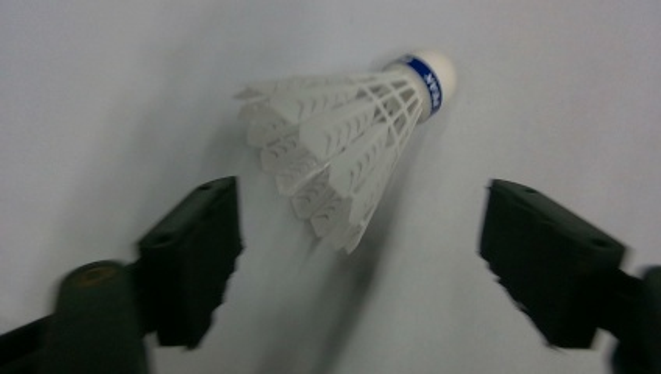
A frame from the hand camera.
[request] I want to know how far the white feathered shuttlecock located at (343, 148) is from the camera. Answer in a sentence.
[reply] From the viewpoint of this photo, the white feathered shuttlecock located at (343, 148) is 9.1 cm away.
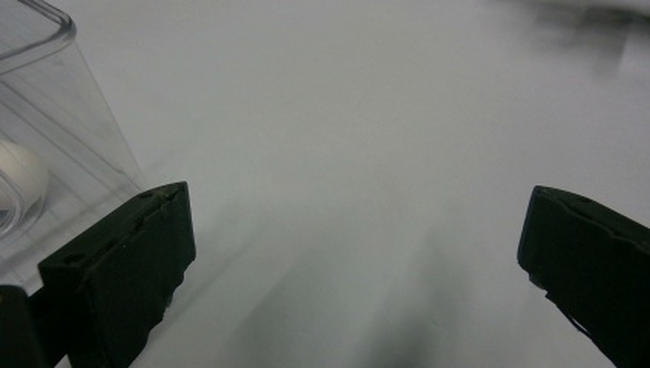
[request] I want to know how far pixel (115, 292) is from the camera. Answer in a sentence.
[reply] From the viewpoint of this photo, pixel (115, 292) is 6.0 cm away.
